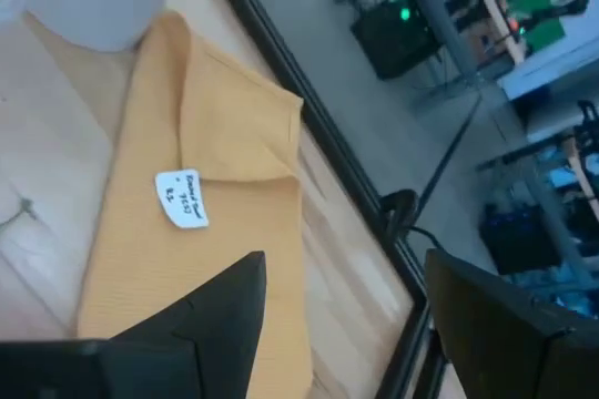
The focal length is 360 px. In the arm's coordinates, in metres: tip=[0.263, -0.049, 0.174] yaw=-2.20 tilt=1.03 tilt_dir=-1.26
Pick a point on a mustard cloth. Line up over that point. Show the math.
Mustard cloth: at (178, 222)
Spot straight below the gripper: (127, 310)
Gap right in the picture ~ 0.026 m
Gap up in the picture ~ 0.068 m
Picture right, in the arm's axes = (cos(yaw), sin(yaw)) = (cos(-2.20), sin(-2.20)) = (-0.589, -0.808)
Picture up, in the arm's axes = (-sin(yaw), cos(yaw)) = (0.808, -0.589)
Move = gap right * picture right + gap up * picture up = 0.026 * (-0.589, -0.808) + 0.068 * (0.808, -0.589) = (0.040, -0.061) m
New position = tip + move = (0.263, -0.049) + (0.040, -0.061) = (0.303, -0.110) m
Distance to move = sqrt(0.040**2 + (-0.061)**2) = 0.073 m
Lined up already (within 0.02 m)? 0.073 >= 0.02, so no
